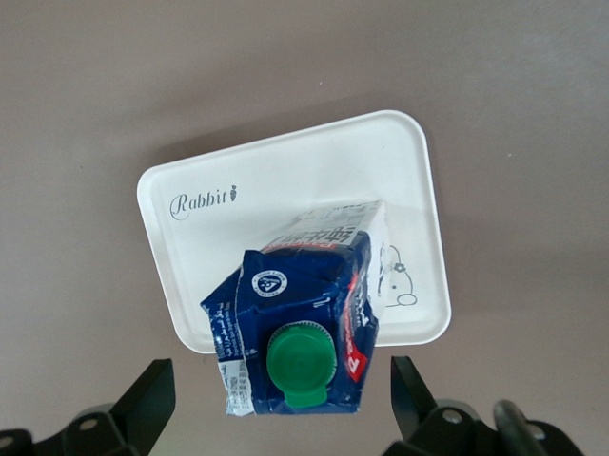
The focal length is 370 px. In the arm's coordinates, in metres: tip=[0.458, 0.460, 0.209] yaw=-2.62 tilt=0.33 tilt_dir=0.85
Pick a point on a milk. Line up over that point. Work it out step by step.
Milk: pixel (295, 314)
Spot straight below the gripper: (282, 363)
Offset right in the picture ~ 0.003 m
Offset up in the picture ~ 0.020 m
Picture right, in the arm's axes = (cos(yaw), sin(yaw)) = (cos(-2.62), sin(-2.62)) = (-0.867, -0.498)
Picture up, in the arm's axes = (-sin(yaw), cos(yaw)) = (0.498, -0.867)
Move = offset right * picture right + offset up * picture up = 0.003 * (-0.867, -0.498) + 0.020 * (0.498, -0.867) = (0.007, -0.019) m
Goal = tip + move = (0.458, 0.460) + (0.007, -0.019) = (0.465, 0.441) m
Distance to move = sqrt(0.007**2 + (-0.019)**2) = 0.02025 m
Already lined up (within 0.02 m)? 0.02025 >= 0.02, so no
